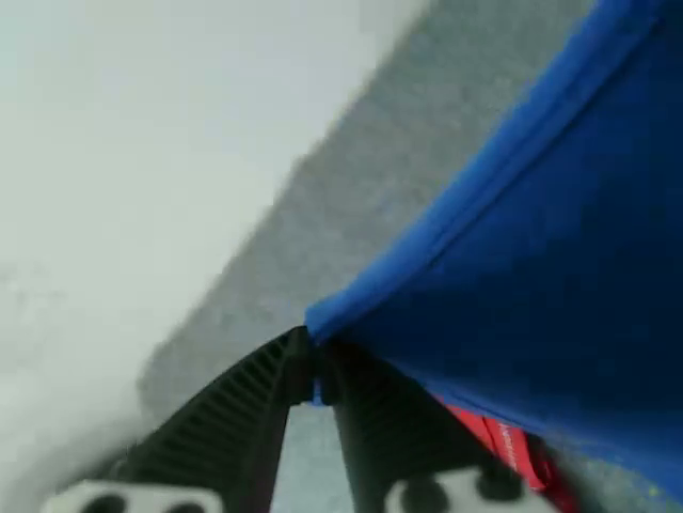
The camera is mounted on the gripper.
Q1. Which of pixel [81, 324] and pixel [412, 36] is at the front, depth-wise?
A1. pixel [412, 36]

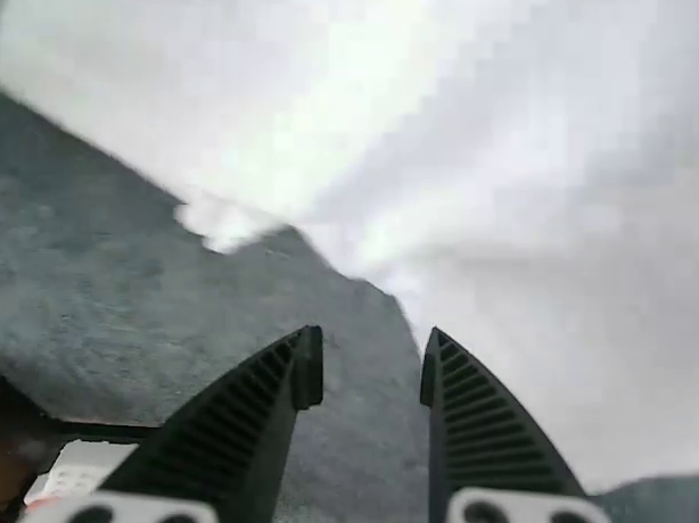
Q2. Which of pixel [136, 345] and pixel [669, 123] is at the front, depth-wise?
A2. pixel [669, 123]

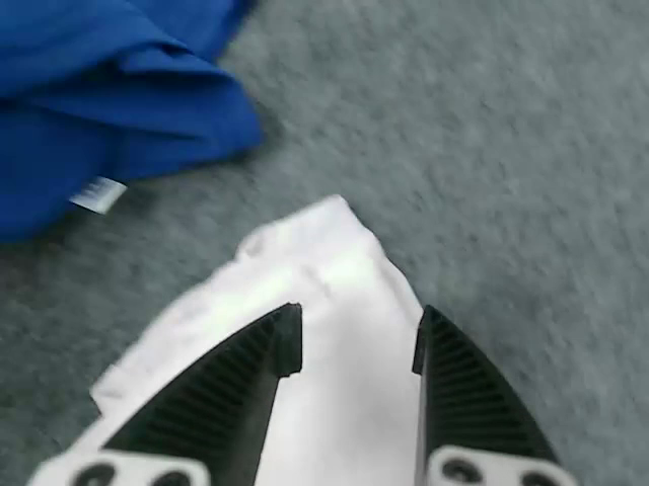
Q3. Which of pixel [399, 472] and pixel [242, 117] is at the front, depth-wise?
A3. pixel [242, 117]

